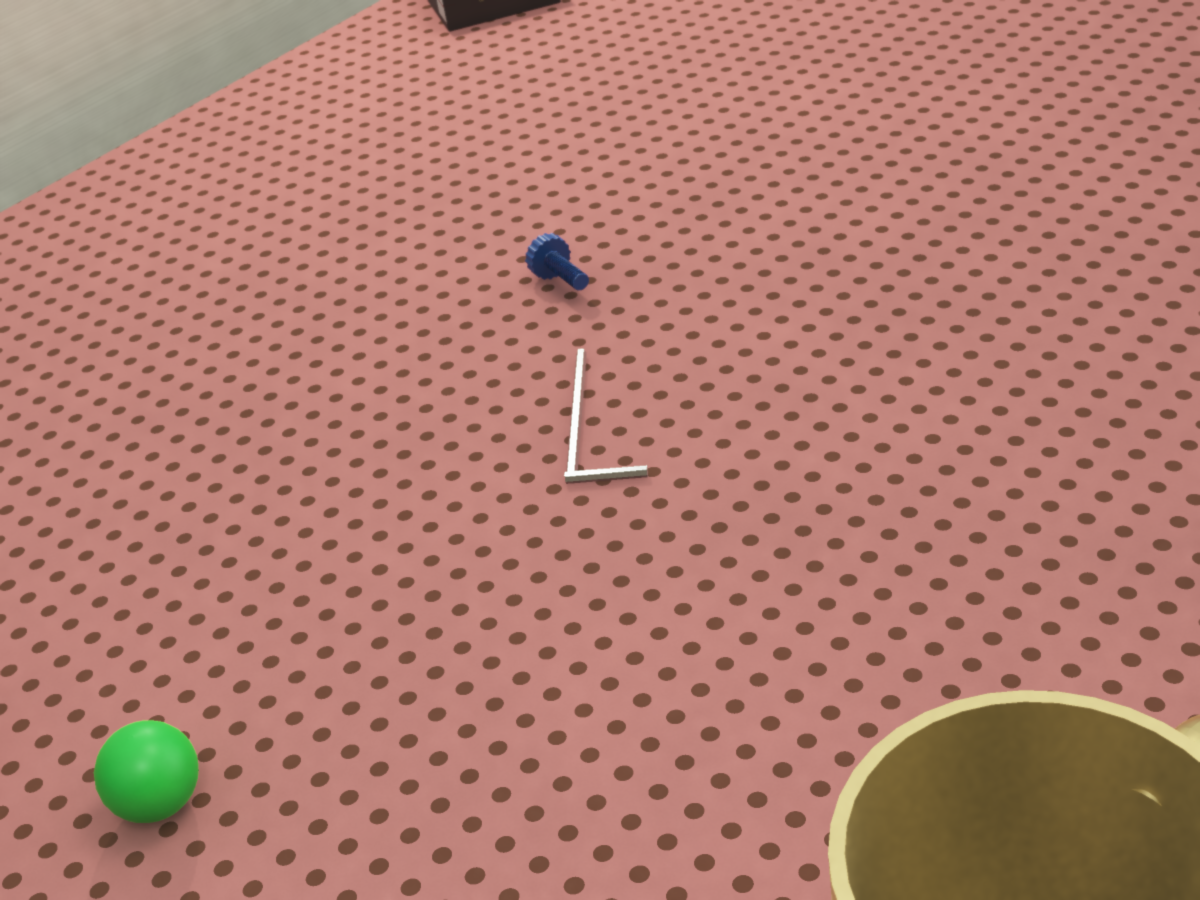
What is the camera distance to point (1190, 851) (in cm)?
31.2

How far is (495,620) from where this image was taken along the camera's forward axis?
51.8cm

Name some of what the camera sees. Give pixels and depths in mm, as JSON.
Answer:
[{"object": "hex key", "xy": [575, 438], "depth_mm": 583}]

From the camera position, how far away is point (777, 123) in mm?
762

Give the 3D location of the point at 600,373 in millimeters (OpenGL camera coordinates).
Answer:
(0, 30, -619)

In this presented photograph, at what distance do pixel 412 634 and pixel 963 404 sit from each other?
214mm

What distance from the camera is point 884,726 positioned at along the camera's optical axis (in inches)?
18.14

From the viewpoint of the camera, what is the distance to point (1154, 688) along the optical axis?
1.503 ft

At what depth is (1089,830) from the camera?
13.09 inches

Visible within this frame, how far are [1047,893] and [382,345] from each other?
386 mm

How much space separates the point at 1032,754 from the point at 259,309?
1.494ft

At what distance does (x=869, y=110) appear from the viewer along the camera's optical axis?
76.0 cm

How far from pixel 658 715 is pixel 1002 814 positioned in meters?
0.156

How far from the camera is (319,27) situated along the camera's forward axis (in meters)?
1.001

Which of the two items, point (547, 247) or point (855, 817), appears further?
point (547, 247)

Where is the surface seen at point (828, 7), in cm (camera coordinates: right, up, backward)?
(12.4, 23.9, -85.9)

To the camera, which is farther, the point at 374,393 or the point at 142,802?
the point at 374,393

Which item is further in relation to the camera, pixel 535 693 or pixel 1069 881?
pixel 535 693
